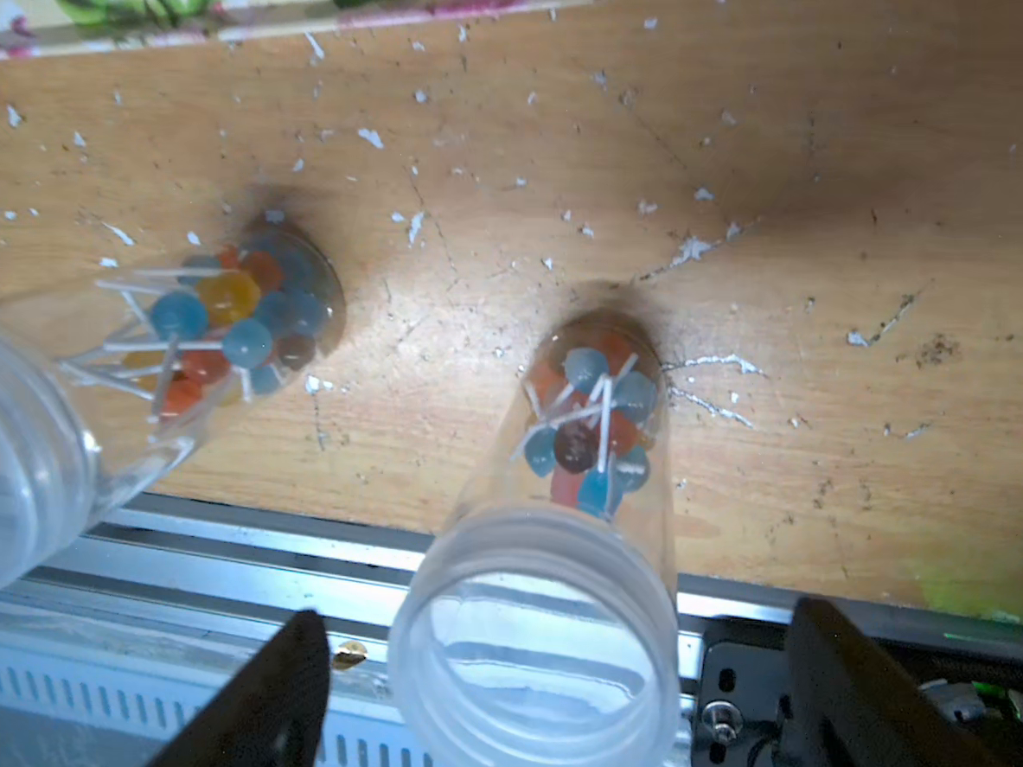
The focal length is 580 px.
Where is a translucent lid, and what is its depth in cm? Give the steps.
Pixel: (530, 724)
Endpoints: (390, 664), (675, 653)
Apparent span = sqrt((675 - 390)**2 + (664 - 653)**2) = 285 px
Physical span ~ 5.5 cm
Depth = focal length * physical span / apparent span = 580 * 5.5 / 285 = 11.2 cm
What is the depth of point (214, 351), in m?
0.164
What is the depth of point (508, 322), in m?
0.212
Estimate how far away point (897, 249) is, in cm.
18.3
